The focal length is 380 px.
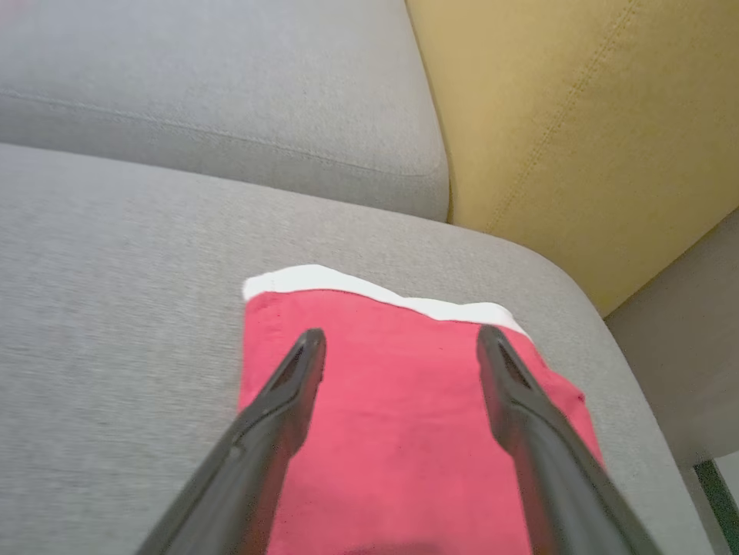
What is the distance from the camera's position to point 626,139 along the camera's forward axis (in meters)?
0.368

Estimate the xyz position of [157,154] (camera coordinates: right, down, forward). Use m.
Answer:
(-0.217, -0.125, 0.410)

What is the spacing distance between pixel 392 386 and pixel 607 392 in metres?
0.203

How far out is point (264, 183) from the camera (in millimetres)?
434

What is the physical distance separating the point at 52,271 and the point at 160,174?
118mm

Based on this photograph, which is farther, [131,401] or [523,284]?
[523,284]

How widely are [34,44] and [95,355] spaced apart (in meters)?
0.423

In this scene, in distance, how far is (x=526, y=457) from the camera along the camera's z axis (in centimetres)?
6.7

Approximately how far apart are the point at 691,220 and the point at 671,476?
0.354m

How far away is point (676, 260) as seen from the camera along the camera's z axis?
0.499m

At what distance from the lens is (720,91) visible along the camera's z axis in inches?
13.09

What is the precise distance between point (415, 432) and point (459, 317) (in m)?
0.084

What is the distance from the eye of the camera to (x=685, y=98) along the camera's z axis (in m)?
0.338

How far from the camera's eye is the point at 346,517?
12.7 centimetres

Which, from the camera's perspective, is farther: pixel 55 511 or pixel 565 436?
pixel 55 511

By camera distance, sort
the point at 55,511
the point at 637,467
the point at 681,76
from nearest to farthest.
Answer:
1. the point at 55,511
2. the point at 637,467
3. the point at 681,76

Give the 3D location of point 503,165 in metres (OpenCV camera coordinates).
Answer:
(0.152, -0.128, 0.434)

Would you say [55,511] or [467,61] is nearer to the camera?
[55,511]

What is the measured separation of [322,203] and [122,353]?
19.8 centimetres

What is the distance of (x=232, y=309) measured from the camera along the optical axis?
217 millimetres

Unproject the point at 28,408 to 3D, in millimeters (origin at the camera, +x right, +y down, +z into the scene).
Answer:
(-142, 54, 157)

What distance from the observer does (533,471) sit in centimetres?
6.3

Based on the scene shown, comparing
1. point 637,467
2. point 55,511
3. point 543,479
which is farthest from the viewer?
point 637,467
